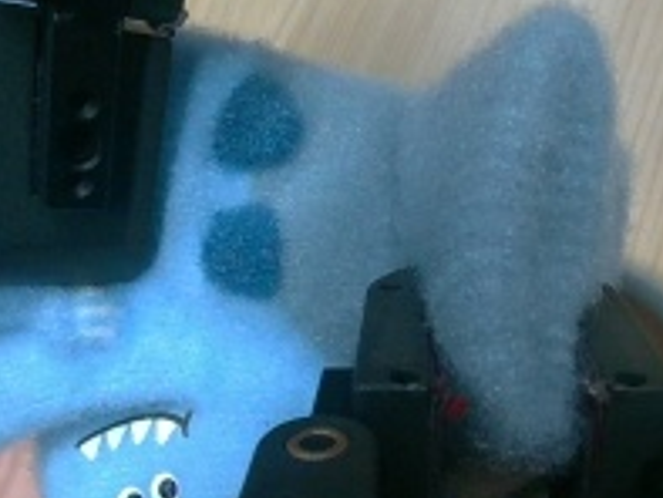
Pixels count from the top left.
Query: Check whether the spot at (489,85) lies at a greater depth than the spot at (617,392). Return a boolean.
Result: True
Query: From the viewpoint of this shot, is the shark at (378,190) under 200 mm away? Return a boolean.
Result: True
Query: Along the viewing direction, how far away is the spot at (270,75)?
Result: 101 mm.
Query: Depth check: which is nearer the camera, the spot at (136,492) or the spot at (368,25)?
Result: The spot at (136,492).
